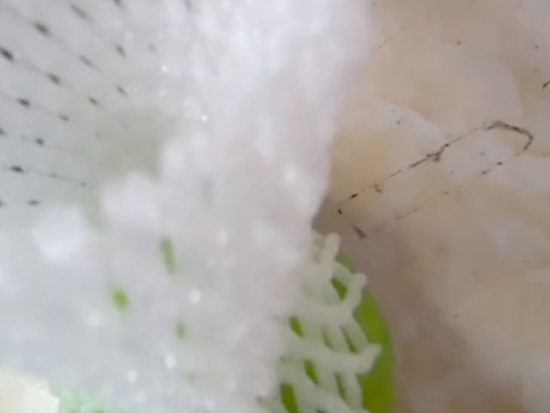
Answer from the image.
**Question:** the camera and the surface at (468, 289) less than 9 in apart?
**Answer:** Yes.

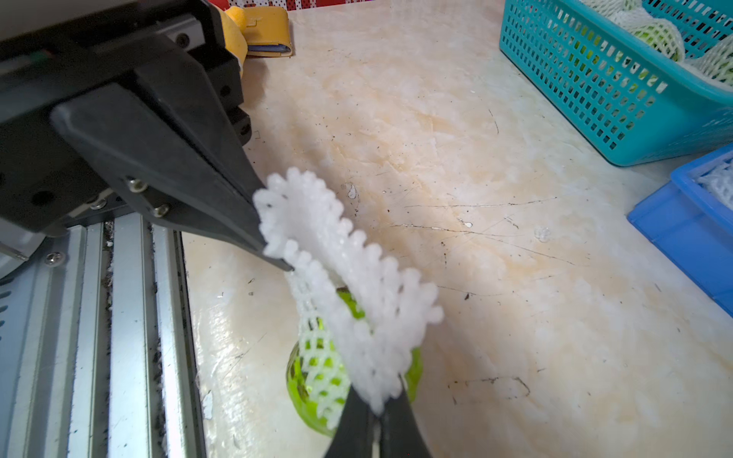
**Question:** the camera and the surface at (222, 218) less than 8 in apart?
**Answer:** Yes.

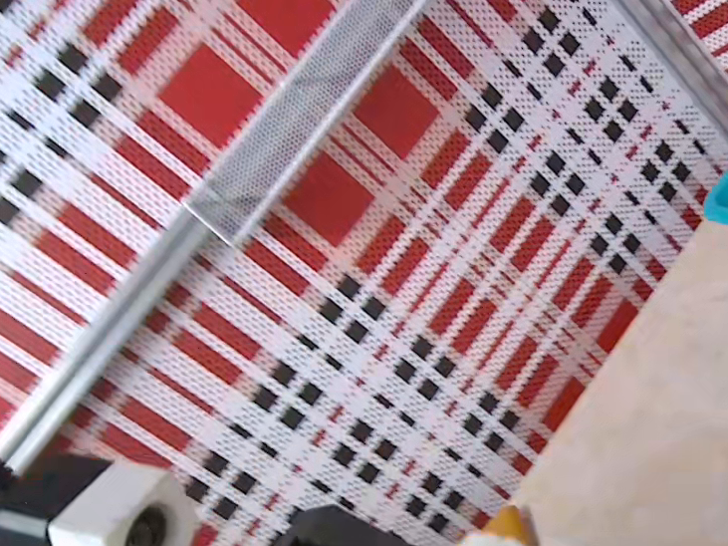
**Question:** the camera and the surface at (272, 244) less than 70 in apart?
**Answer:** Yes.

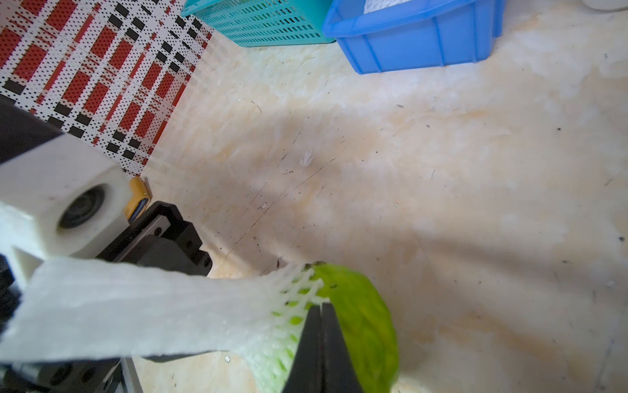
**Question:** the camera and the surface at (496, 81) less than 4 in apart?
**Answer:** No.

